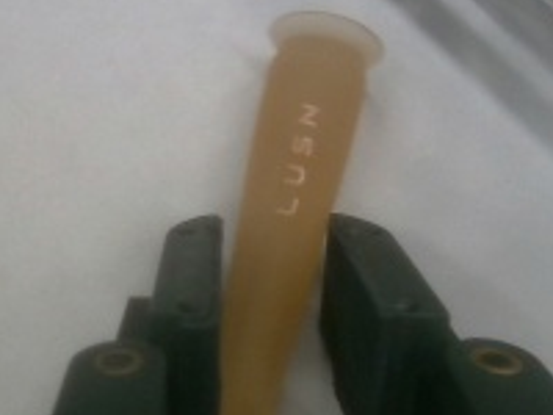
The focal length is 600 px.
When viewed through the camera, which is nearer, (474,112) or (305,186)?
(305,186)

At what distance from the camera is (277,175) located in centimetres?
8.7

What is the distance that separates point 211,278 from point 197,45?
0.06 m

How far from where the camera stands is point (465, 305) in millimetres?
114

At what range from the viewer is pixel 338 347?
0.09m

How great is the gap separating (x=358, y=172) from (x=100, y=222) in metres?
0.05

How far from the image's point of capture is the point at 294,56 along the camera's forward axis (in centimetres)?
9.1

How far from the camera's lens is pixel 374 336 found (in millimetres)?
72

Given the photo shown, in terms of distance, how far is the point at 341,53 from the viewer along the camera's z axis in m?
0.09

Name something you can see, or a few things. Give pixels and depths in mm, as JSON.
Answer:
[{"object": "tan translucent utensil handle", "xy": [286, 170], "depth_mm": 87}]

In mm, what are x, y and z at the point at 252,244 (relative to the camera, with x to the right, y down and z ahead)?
(-4, 5, 86)

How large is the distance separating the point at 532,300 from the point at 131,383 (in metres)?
0.08

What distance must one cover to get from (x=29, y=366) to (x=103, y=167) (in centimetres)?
4.0

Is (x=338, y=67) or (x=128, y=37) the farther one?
(x=128, y=37)

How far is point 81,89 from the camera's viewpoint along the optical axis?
118 mm

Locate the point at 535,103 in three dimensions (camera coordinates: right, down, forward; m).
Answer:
(0.051, -0.020, 0.125)

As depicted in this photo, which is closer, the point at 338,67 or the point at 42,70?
the point at 338,67

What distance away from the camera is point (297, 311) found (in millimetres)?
88
